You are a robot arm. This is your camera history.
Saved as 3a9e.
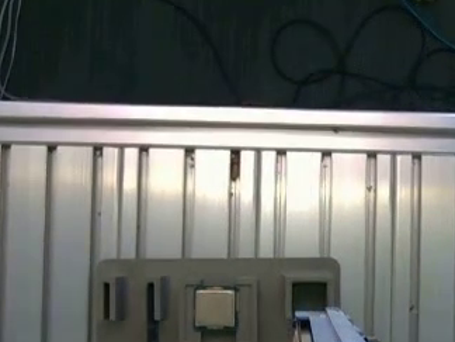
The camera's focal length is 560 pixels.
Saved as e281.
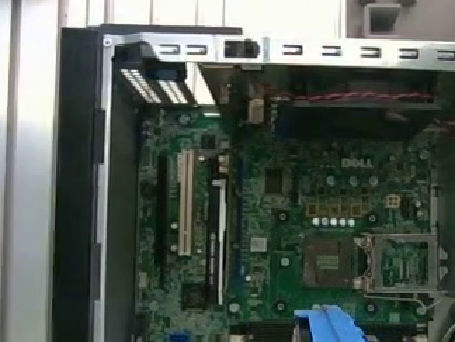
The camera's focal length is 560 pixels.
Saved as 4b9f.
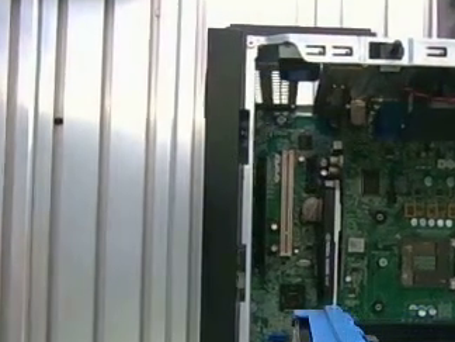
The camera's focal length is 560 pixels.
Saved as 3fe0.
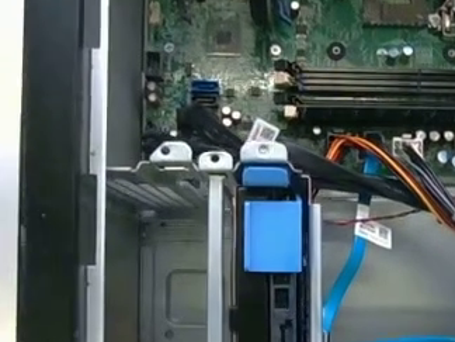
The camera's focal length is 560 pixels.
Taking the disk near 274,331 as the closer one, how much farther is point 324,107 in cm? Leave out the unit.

13

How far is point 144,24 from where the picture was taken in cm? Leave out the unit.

37

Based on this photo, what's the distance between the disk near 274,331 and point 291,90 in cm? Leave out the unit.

18

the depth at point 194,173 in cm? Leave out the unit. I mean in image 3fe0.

23

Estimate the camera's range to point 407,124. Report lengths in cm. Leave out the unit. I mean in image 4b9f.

38

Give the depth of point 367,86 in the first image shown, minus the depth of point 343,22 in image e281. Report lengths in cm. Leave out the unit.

84

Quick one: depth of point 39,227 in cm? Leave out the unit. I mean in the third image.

50

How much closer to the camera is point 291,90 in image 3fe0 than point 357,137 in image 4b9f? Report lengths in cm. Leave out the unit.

12

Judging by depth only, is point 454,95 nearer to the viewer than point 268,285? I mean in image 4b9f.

Yep.

